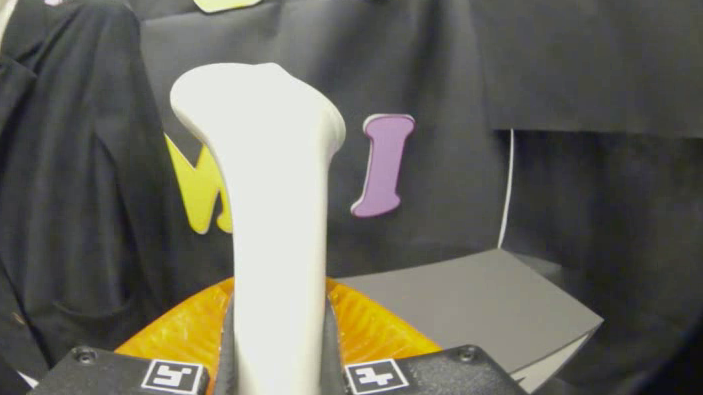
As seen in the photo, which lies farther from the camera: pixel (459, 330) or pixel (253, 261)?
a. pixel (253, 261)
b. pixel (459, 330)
b. pixel (459, 330)

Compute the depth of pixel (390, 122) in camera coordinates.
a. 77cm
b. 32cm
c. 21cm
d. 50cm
a. 77cm

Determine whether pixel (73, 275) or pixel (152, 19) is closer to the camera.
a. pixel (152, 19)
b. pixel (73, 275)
b. pixel (73, 275)

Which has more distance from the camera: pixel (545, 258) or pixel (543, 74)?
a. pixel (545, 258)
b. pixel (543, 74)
a. pixel (545, 258)

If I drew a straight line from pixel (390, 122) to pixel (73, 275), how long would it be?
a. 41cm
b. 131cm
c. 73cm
c. 73cm

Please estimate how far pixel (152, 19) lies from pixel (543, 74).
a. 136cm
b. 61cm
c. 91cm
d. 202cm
c. 91cm

